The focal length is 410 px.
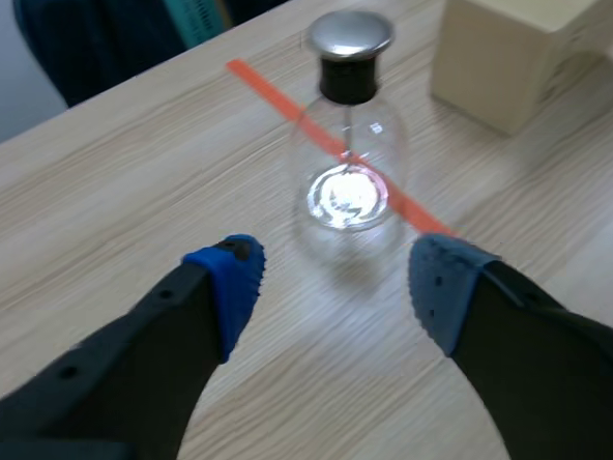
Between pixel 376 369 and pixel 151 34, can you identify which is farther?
pixel 151 34

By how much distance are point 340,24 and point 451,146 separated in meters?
0.188

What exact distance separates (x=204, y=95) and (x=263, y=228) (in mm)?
197

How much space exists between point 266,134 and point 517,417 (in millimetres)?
356

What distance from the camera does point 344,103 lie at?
25.3 cm

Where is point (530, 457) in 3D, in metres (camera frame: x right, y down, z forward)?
(0.051, 0.051, 0.090)

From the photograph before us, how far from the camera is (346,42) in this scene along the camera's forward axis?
22.4cm

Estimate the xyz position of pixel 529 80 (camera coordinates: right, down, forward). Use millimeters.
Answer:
(180, -121, 328)

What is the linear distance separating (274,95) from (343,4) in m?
0.189

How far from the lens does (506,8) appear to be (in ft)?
1.024

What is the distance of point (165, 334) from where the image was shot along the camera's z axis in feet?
0.284

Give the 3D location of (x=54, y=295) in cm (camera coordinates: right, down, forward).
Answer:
(-20.9, 5.4, 33.2)

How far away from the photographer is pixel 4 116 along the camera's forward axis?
732 millimetres

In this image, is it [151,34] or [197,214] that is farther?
[151,34]

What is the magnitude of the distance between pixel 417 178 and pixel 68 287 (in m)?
0.311

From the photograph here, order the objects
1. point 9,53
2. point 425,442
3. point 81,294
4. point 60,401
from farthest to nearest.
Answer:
point 9,53 > point 81,294 > point 425,442 > point 60,401

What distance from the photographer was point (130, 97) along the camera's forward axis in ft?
1.528

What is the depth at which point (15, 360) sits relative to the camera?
1.001ft

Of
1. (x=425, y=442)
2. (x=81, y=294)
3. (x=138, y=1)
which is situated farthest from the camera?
(x=138, y=1)

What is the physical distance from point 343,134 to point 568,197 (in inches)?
7.93

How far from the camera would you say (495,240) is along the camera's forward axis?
318mm

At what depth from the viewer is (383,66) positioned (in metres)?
0.448

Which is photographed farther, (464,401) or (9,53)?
(9,53)
